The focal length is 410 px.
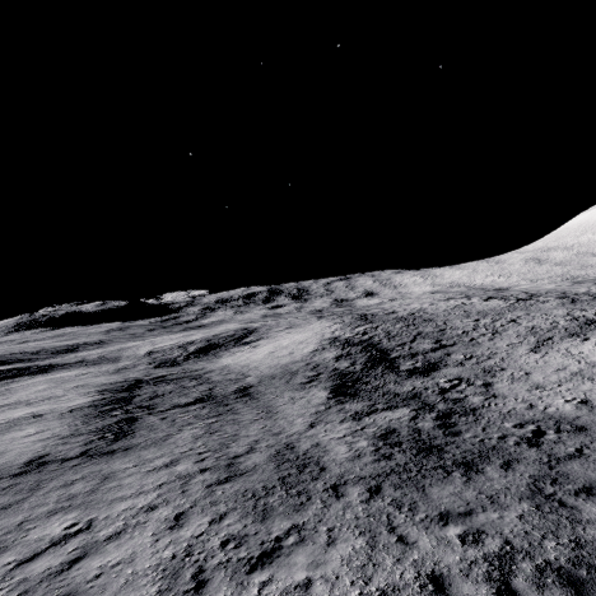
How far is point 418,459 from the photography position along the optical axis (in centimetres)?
1261

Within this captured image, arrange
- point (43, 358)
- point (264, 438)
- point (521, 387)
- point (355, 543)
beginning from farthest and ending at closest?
point (43, 358), point (521, 387), point (264, 438), point (355, 543)

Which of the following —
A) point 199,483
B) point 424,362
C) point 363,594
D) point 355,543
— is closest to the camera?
point 363,594

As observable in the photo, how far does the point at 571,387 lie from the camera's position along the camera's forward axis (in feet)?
67.4

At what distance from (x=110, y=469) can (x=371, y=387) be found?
581 inches

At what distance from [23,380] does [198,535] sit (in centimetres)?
3409

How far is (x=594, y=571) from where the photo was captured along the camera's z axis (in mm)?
7131

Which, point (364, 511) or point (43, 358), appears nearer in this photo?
point (364, 511)

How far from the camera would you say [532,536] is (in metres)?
8.18

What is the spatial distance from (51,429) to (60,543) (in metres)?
10.9

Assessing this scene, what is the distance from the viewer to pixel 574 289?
57.9 meters

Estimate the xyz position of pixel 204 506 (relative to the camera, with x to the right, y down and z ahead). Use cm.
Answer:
(-240, 537, 973)

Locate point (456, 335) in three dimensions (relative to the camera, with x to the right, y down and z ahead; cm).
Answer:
(1294, 347, 3527)

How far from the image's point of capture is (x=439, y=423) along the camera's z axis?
16.5 meters

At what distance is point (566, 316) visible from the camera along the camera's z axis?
38480 mm

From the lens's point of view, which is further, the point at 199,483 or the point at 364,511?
the point at 199,483

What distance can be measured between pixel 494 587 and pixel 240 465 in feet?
25.2

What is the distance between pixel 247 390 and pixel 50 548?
16.2m

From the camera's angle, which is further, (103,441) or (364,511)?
(103,441)

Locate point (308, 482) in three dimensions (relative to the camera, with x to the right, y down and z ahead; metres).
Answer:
(0.28, 5.24, 11.07)

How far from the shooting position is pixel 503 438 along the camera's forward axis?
14.4 meters

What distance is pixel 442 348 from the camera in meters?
31.4

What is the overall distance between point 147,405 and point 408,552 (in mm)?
17000
